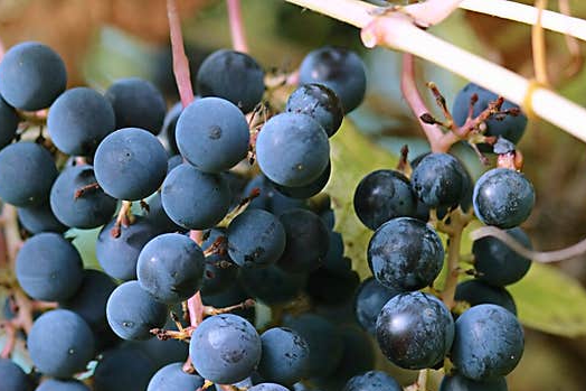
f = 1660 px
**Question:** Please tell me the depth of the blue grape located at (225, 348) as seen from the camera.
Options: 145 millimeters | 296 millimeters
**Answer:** 296 millimeters

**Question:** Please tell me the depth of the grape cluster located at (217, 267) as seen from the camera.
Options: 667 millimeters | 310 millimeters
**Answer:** 310 millimeters

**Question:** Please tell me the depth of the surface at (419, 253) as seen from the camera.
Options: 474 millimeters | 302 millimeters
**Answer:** 302 millimeters

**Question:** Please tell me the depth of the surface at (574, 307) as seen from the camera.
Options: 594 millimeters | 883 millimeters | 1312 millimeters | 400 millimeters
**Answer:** 400 millimeters

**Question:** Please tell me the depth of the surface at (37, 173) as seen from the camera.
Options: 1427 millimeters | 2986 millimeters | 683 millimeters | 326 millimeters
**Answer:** 326 millimeters

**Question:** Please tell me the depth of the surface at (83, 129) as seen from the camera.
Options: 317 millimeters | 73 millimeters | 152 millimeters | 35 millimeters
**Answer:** 317 millimeters

